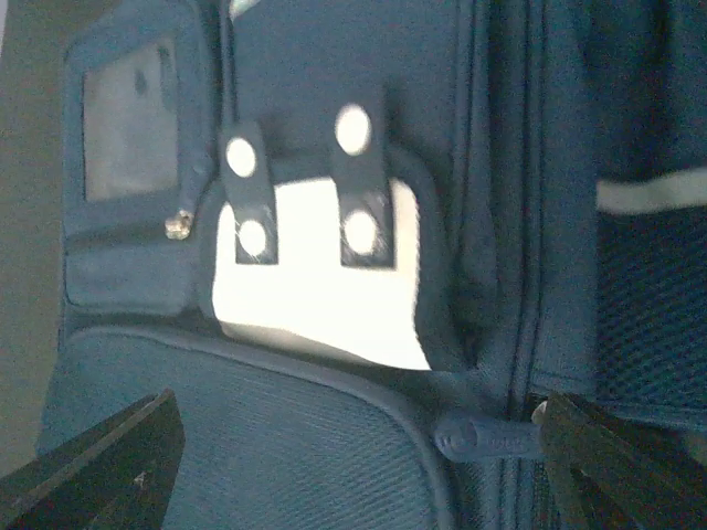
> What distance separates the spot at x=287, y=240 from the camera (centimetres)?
Approximately 17cm
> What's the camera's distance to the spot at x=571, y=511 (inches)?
Approximately 3in
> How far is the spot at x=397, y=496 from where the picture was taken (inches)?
Approximately 5in
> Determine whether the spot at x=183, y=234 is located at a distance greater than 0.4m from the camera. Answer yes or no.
No
